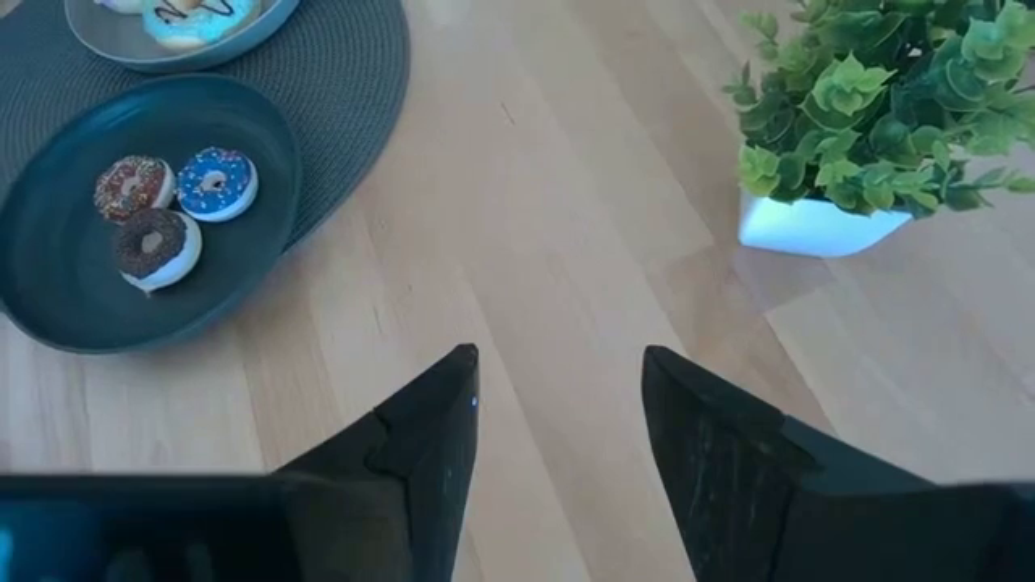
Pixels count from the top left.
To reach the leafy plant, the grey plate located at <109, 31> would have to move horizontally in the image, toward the right.
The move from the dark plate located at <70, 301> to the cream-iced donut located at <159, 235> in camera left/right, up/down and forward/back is 5.7 cm right, 3.9 cm up and 0.5 cm back.
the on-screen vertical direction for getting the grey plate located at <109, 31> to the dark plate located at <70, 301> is down
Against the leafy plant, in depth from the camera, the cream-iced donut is farther.
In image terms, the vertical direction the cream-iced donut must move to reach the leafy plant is up.
